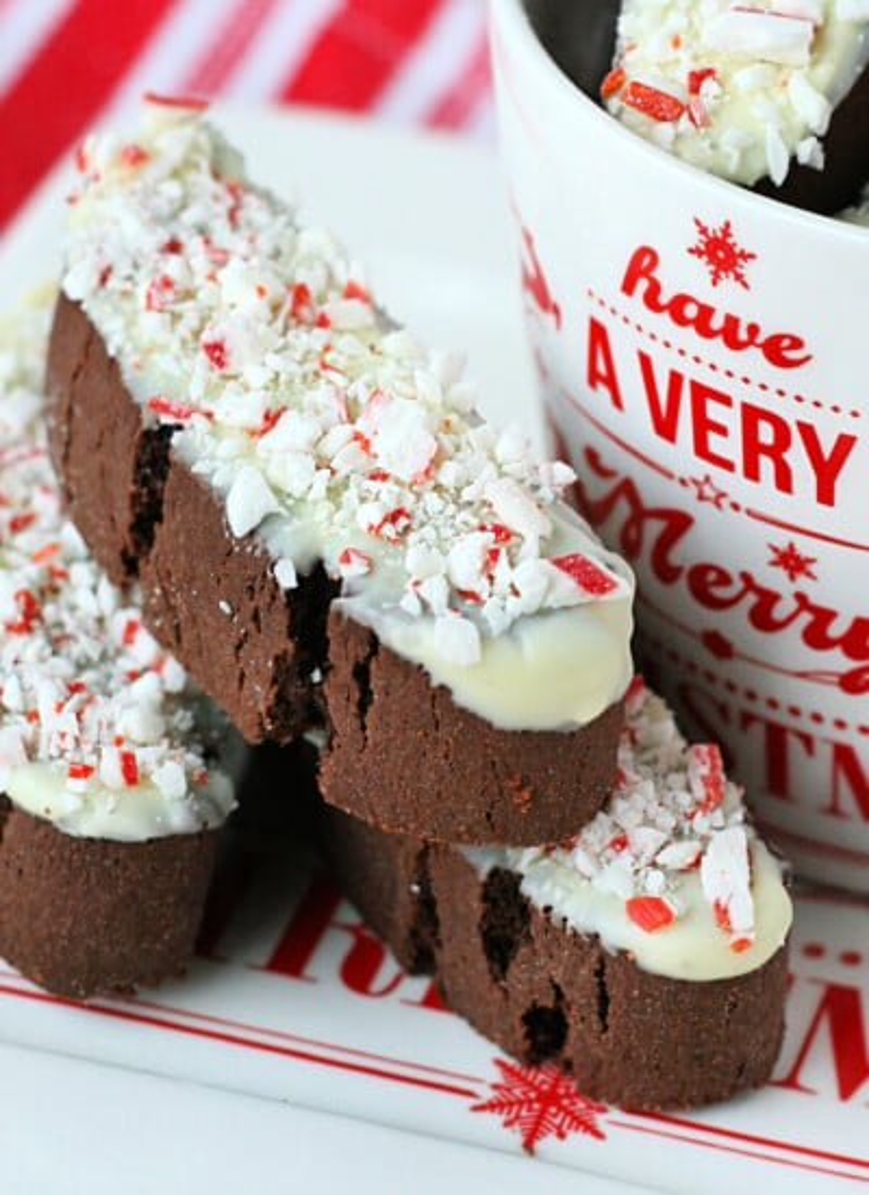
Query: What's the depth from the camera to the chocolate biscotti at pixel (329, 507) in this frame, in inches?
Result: 14.7 in
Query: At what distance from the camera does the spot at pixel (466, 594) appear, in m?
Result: 0.366 m
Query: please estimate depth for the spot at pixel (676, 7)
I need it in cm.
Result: 39.1 cm
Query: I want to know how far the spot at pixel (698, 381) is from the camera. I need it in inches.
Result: 15.1 in
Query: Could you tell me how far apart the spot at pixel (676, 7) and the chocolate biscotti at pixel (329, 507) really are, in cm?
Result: 7.2 cm
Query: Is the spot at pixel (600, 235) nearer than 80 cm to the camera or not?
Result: yes
